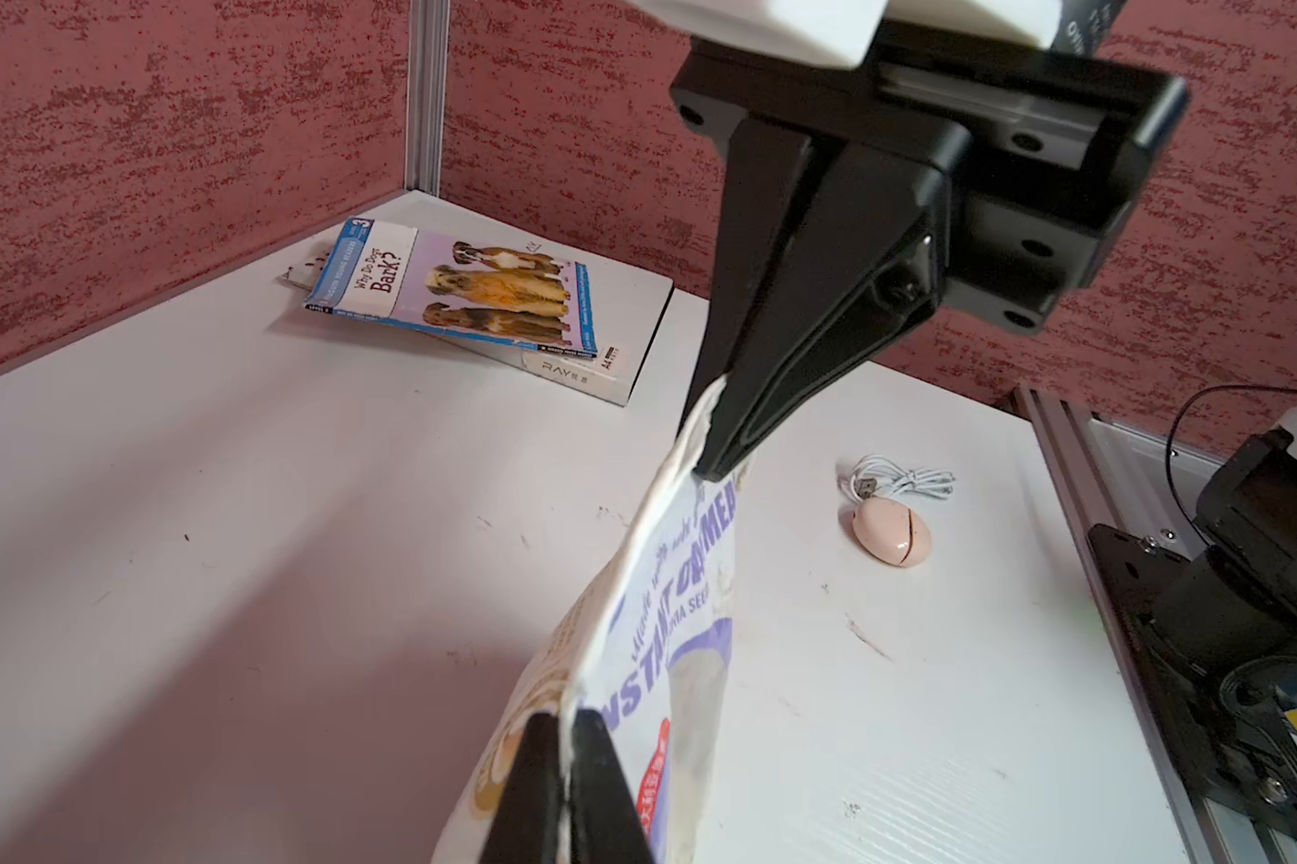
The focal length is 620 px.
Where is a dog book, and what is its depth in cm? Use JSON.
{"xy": [414, 278], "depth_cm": 53.1}
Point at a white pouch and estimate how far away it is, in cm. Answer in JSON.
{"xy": [636, 654], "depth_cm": 13.6}
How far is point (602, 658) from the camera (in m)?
0.115
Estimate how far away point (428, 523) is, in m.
0.371
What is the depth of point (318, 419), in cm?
42.1
